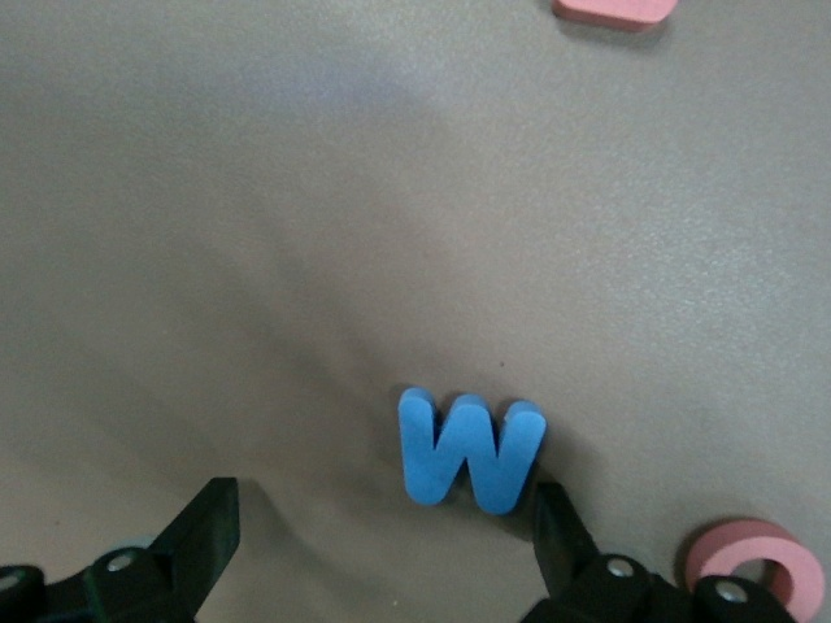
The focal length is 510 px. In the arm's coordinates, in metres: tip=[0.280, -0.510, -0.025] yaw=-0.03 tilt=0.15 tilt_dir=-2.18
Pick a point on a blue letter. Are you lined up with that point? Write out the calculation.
Blue letter: pixel (434, 457)
Spot straight below the gripper: (388, 507)
Error right in the picture: about 0.017 m
Error up in the picture: about 0.031 m
Picture right, in the arm's axes = (cos(yaw), sin(yaw)) = (cos(-0.03), sin(-0.03)) = (1.000, -0.030)
Picture up, in the arm's axes = (-sin(yaw), cos(yaw)) = (0.030, 1.000)
Move = error right * picture right + error up * picture up = 0.017 * (1.000, -0.030) + 0.031 * (0.030, 1.000) = (0.018, 0.030) m
Goal = tip + move = (0.280, -0.510) + (0.018, 0.030) = (0.298, -0.480) m
Distance to move = sqrt(0.018^2 + 0.030^2) = 0.035 m
Lined up (within 0.02 m)? 0.035 >= 0.02, so no
